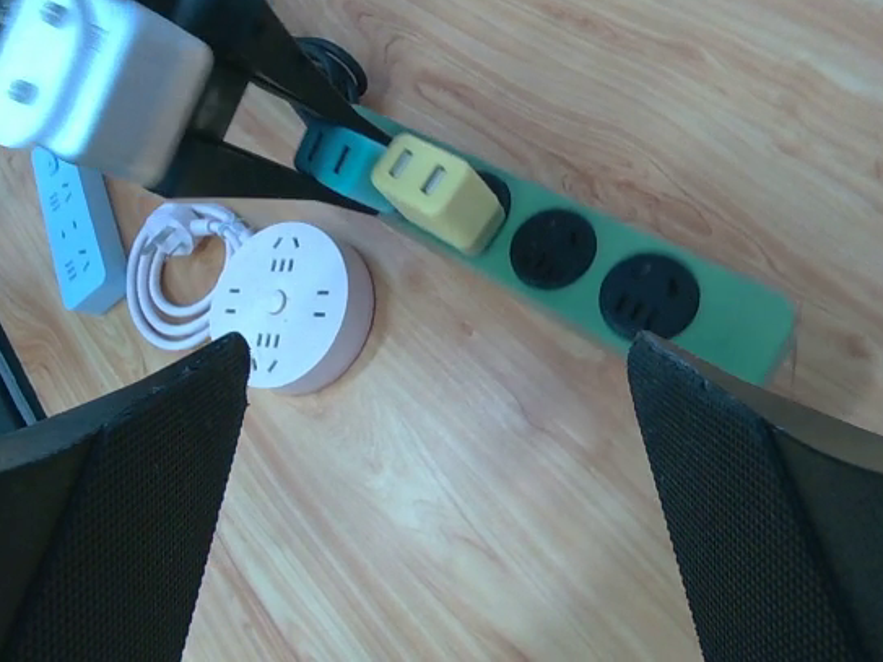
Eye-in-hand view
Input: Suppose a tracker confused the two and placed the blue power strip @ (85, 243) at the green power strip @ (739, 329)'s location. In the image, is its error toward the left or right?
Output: Right
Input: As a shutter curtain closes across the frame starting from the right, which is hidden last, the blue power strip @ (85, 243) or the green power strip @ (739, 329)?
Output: The blue power strip
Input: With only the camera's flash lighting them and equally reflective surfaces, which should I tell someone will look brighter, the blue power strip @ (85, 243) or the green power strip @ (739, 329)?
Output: The green power strip
